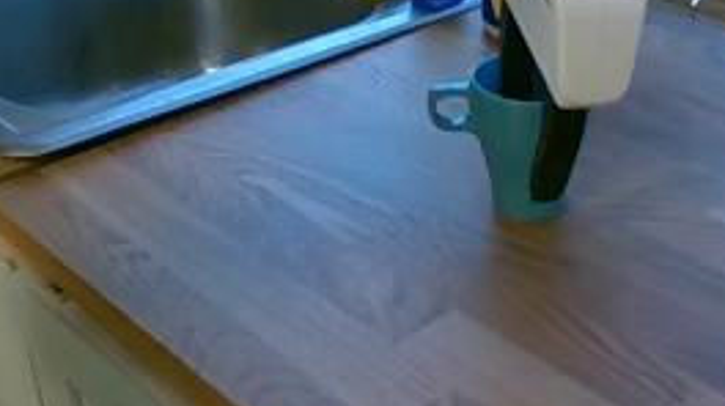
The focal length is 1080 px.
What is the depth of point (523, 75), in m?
0.699
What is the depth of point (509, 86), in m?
0.703
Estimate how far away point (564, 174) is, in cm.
63.8
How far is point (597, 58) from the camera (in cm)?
53.6
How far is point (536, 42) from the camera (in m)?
0.587
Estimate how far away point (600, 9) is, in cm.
52.4
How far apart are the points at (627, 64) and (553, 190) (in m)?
0.126
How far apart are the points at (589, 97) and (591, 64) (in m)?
0.019
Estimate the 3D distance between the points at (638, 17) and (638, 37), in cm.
1.0
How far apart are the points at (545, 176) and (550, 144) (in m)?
0.027
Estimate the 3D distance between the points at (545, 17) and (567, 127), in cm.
7.1
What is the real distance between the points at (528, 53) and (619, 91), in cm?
15.1
